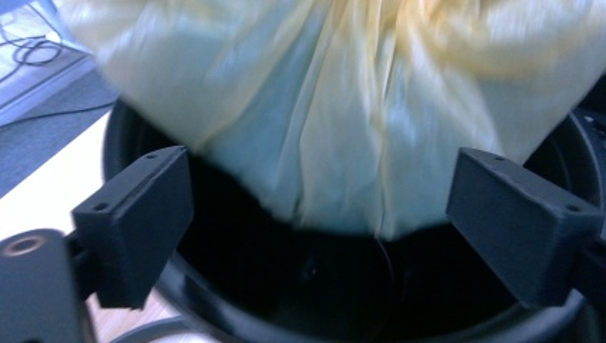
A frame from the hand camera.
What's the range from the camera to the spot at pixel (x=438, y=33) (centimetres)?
15.0 centimetres
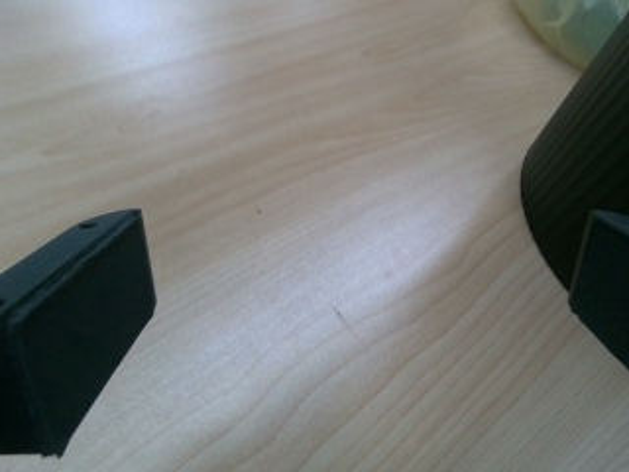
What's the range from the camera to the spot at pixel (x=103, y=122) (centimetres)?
25.0 centimetres
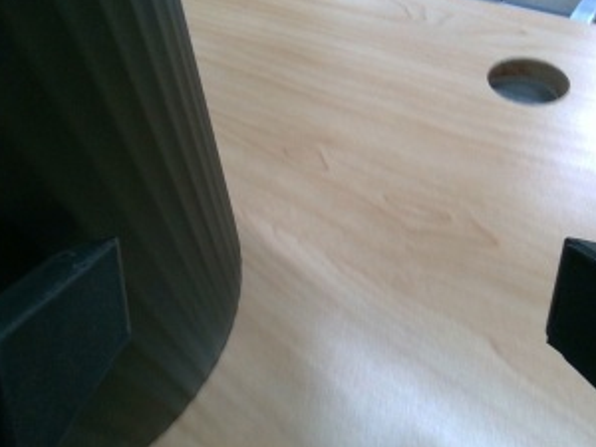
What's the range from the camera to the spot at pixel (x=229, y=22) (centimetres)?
35.7 centimetres
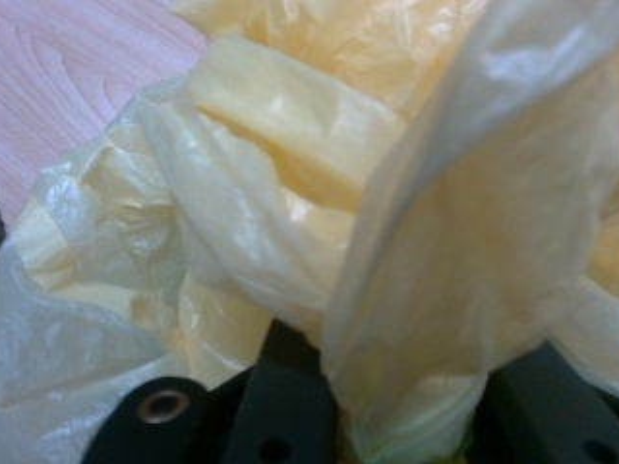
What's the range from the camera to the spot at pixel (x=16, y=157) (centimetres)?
20.2 centimetres
